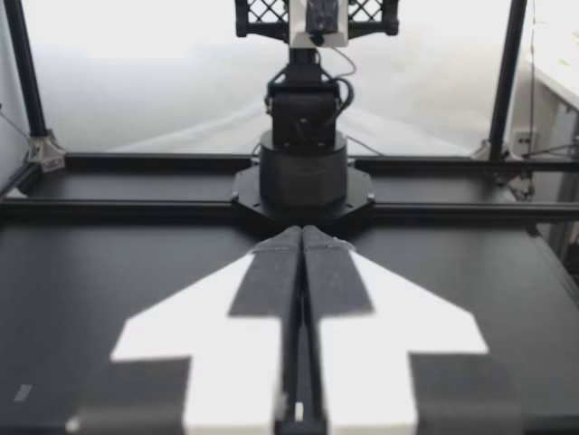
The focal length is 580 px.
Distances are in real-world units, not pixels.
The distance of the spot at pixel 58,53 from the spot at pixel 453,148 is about 66.9 cm.
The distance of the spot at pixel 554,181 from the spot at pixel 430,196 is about 34.0 cm.
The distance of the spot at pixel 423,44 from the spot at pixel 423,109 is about 10.6 cm.
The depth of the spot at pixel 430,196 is 83.2 cm.
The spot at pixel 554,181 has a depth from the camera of 103.9 cm.
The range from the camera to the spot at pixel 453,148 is 99.5 cm.
